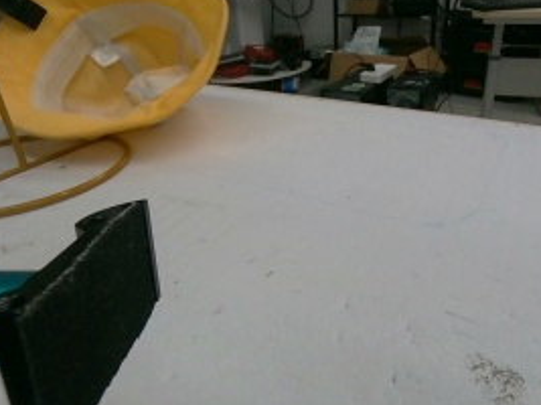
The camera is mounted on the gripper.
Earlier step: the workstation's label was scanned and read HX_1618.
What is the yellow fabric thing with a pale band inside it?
It's a yellow hat, seen from its underside.
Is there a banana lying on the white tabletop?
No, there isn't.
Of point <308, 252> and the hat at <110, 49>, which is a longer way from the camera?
the hat at <110, 49>
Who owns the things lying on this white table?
The photo can't tell.
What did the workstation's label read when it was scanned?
HX_1618
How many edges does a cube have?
Twelve edges.
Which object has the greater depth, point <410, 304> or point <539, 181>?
point <539, 181>
